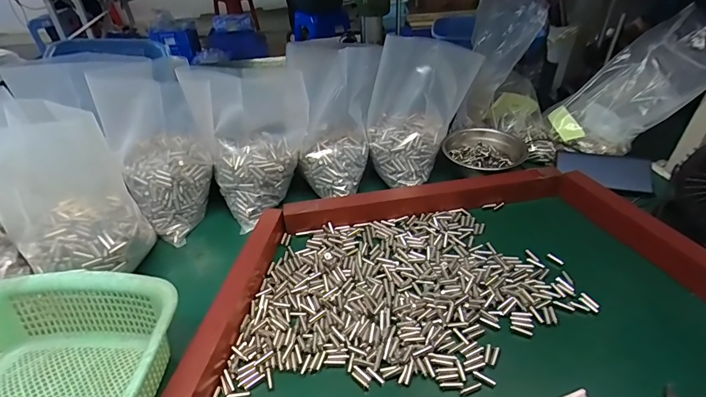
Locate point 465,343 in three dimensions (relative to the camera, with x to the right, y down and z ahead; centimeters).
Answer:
(11.1, 14.3, 37.8)

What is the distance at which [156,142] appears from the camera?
0.539 m

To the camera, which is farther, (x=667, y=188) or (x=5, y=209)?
(x=667, y=188)

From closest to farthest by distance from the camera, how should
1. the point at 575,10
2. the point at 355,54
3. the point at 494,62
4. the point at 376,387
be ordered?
the point at 376,387 → the point at 355,54 → the point at 494,62 → the point at 575,10

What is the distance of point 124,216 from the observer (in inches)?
18.05

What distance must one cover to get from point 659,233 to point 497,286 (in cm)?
19.1

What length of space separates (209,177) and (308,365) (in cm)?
31.0

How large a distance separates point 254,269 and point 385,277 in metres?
0.158

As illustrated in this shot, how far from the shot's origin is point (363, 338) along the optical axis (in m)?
0.384

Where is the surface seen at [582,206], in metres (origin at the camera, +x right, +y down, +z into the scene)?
(0.309, 0.011, 0.516)

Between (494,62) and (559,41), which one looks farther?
(559,41)

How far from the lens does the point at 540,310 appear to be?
0.401 meters

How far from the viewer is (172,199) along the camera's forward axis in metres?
0.520

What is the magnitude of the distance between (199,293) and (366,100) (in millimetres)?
384

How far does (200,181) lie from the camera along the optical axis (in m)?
0.537

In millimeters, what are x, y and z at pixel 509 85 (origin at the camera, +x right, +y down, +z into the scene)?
(292, -211, 713)

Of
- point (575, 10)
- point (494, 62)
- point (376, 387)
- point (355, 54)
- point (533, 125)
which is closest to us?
point (376, 387)

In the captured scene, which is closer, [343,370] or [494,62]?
[343,370]

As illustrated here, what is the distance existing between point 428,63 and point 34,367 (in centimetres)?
57.2

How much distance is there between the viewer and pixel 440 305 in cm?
40.9

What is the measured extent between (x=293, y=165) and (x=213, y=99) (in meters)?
0.139

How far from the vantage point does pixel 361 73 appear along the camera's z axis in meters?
0.521

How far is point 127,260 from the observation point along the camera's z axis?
1.489ft
